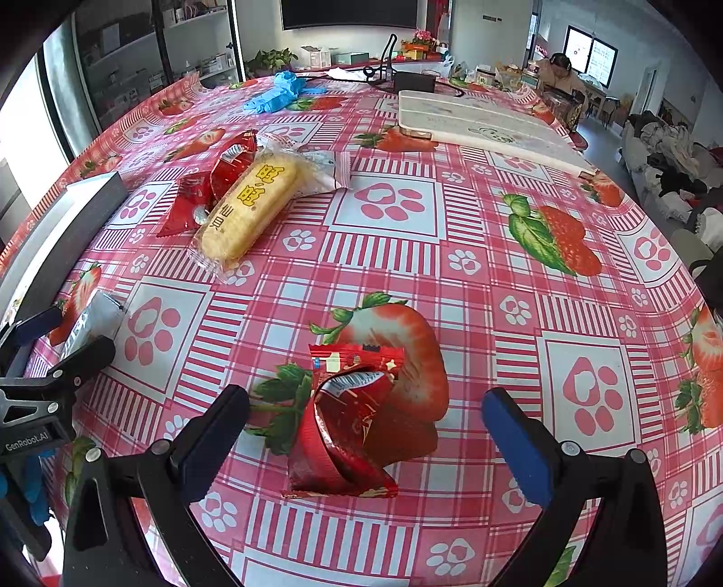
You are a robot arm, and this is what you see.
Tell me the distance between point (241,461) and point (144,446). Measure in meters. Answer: Around 0.058 m.
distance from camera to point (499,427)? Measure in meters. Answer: About 0.089 m from the camera.
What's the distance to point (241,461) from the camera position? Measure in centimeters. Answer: Roughly 9.6 cm.
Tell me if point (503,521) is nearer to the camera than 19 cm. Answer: yep
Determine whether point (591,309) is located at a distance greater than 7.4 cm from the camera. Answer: yep
